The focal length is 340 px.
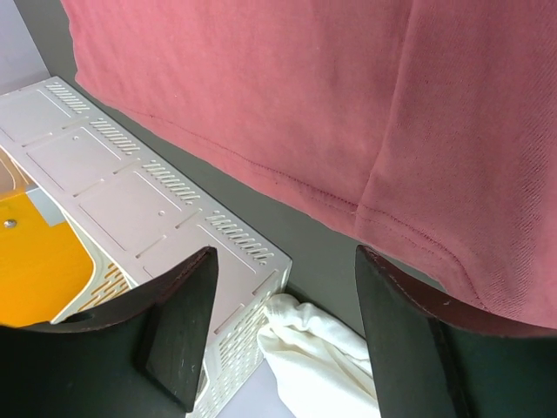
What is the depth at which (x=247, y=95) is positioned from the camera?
0.177 m

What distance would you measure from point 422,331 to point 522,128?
66 mm

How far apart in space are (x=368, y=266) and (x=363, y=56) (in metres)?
0.077

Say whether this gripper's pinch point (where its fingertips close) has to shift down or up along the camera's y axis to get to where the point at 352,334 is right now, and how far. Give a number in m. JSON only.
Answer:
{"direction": "down", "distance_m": 0.075}

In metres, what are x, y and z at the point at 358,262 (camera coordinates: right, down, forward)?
(0.031, 0.022, 0.142)

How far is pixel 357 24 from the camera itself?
120mm

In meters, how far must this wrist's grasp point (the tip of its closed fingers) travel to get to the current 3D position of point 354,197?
0.048

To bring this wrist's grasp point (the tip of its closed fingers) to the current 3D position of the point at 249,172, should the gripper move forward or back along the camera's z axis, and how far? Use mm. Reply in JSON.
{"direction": "forward", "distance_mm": 64}

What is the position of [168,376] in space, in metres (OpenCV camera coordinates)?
(-0.030, 0.044, 0.088)

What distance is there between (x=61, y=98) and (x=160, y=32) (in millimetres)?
206

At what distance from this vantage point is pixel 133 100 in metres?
0.252

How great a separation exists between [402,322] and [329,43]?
10.4 cm

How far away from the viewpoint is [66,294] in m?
0.369

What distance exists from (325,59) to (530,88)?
0.073 metres

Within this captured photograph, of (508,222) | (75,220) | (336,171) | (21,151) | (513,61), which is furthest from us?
(21,151)

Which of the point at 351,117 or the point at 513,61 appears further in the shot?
the point at 351,117

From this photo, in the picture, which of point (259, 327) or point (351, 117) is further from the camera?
point (259, 327)

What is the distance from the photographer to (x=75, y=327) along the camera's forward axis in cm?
5.9

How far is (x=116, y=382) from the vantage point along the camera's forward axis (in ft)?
0.210

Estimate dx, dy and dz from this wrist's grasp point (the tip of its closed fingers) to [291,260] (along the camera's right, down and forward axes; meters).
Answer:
(0.005, 0.019, 0.106)

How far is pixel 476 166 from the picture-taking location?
11.6 centimetres

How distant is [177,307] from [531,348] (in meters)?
0.081

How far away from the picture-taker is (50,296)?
1.174 feet

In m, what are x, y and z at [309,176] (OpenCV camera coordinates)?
(0.014, -0.018, 0.182)

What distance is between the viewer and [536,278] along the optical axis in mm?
128

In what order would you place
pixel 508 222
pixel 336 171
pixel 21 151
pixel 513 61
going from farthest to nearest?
pixel 21 151, pixel 336 171, pixel 508 222, pixel 513 61

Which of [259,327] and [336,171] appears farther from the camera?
[259,327]
